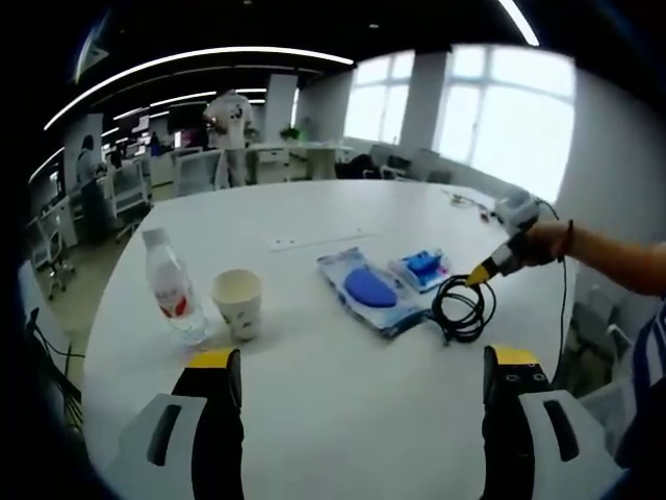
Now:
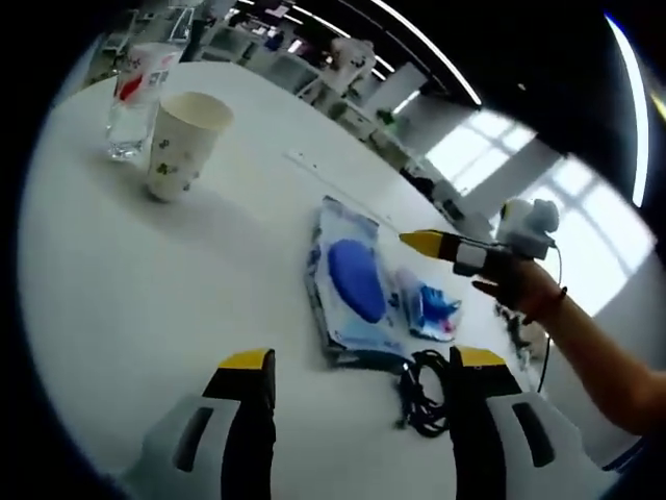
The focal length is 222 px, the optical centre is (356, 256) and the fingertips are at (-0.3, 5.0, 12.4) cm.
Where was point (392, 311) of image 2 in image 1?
[401, 291]
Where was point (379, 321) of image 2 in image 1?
[397, 302]
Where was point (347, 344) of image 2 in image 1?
[389, 325]
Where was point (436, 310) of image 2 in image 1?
[428, 268]
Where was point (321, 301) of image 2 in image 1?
[362, 316]
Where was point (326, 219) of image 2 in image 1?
[328, 272]
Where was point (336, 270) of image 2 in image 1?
[358, 296]
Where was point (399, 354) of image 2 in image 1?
[419, 311]
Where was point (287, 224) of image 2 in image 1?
[314, 293]
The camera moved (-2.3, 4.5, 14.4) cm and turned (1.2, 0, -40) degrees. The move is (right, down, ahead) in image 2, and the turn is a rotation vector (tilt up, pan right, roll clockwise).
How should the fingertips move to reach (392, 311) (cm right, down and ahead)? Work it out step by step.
Match in image 1: (401, 291)
Lens distortion: small
Without the rotation = (401, 291) rotated by (-1.2, 0, 40) degrees = (366, 316)
Parallax in x = 366 - 392 = -26 px
Pixels from centre = 366 - 356 = 10 px
Depth = (focal length * move right - pixels from centre * move ahead) / parallax = (222 * (-2.3) - 10 * 14.4) / (-26) = (-510.6 - 144) / (-26) = -654.6 / (-26) = 25.2 cm
Right of the camera ~ 4.3 cm
Down from the camera ~ 6.5 cm
From the fingertips = (right, down, depth) - fingertips = (4.3, 6.5, 25.2) - (-0.3, 5.0, 12.4) = (4.6, 1.5, 12.8) cm
Between the fingers? no
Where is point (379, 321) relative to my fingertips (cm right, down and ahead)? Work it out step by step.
Match in image 1: (397, 302)
Lens distortion: small
Without the rotation = (397, 302) rotated by (-1.2, 0, 40) degrees = (356, 322)
Parallax in x = 356 - 379 = -23 px
Pixels from centre = 356 - 356 = 0 px
Depth = (focal length * move right - pixels from centre * move ahead) / parallax = (222 * (-2.3) - 0 * 14.4) / (-23) = (-510.6 - 0) / (-23) = -510.6 / (-23) = 22.2 cm
Right of the camera ~ 2.4 cm
Down from the camera ~ 6.7 cm
From the fingertips = (right, down, depth) - fingertips = (2.4, 6.7, 22.2) - (-0.3, 5.0, 12.4) = (2.7, 1.7, 9.8) cm
Between the fingers? no
